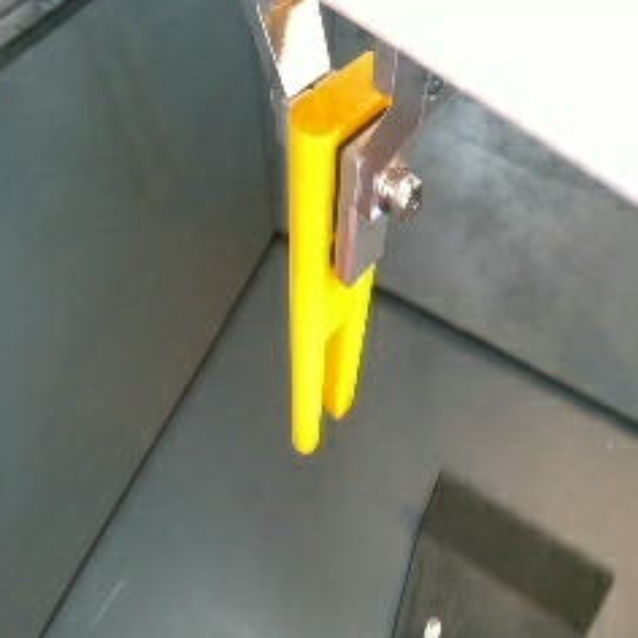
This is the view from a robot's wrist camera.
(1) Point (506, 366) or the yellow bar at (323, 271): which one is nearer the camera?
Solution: the yellow bar at (323, 271)
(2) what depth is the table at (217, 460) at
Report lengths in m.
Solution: 0.335 meters
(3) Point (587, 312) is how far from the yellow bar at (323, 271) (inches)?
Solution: 12.4 inches
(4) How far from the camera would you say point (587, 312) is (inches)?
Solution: 14.4 inches
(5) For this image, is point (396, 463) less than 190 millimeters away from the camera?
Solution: no
